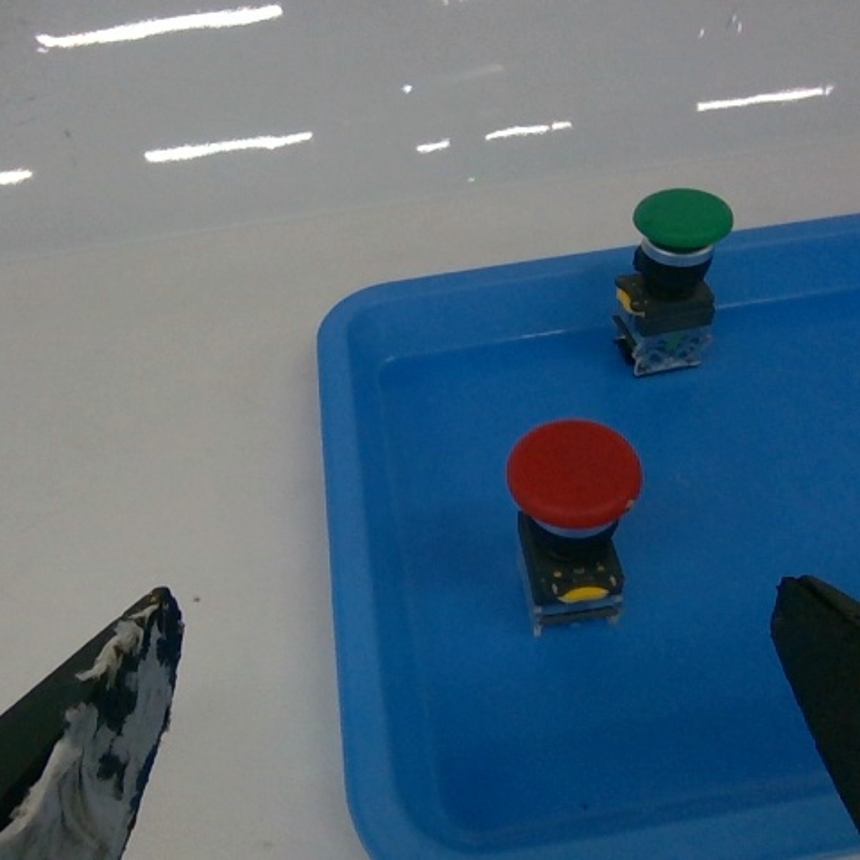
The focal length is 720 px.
the red button at (576, 479) horizontal side vs hand:
Right.
fingertip plane to the tray at (368, 592):
105 millimeters.
the tray at (368, 592) L/R of the gripper:
Left.
remaining stroke from the gripper tips to the red button at (576, 479):
96 millimeters.
